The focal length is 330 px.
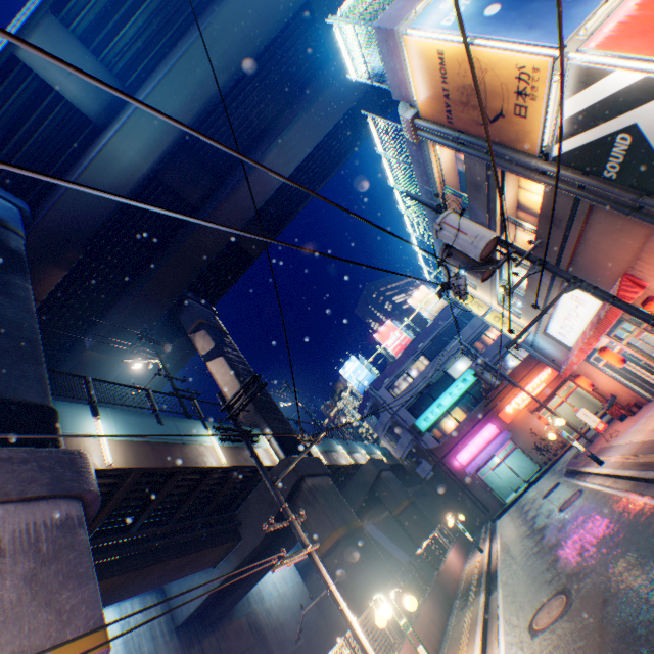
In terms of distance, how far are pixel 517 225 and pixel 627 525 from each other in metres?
9.94

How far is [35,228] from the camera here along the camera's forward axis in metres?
17.3

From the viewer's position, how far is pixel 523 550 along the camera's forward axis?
13266 mm

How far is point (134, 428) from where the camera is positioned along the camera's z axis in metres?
11.7

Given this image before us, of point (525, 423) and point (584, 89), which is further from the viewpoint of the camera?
point (525, 423)

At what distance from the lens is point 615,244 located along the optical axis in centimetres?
997

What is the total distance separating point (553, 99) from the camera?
7430 millimetres

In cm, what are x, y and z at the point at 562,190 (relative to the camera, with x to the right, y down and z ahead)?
(647, -375, 898)

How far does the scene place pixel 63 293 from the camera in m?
21.5

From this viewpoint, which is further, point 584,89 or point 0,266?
point 0,266

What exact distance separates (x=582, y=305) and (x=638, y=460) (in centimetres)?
622

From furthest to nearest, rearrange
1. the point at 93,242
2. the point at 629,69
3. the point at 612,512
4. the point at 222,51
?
the point at 93,242 → the point at 222,51 → the point at 612,512 → the point at 629,69

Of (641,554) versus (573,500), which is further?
(573,500)

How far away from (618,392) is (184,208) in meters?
28.4

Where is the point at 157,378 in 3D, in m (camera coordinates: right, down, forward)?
(-14.05, 4.29, 27.17)

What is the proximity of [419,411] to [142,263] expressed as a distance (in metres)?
28.1

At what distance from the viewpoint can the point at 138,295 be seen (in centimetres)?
2294

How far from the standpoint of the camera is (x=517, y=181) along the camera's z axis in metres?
12.1

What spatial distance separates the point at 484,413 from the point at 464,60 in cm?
2879

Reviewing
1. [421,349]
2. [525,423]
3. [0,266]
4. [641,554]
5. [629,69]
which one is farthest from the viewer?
[421,349]

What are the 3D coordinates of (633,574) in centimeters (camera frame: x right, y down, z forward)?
(585, 474, 625)

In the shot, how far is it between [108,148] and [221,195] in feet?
22.5

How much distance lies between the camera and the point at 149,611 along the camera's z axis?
1598 cm
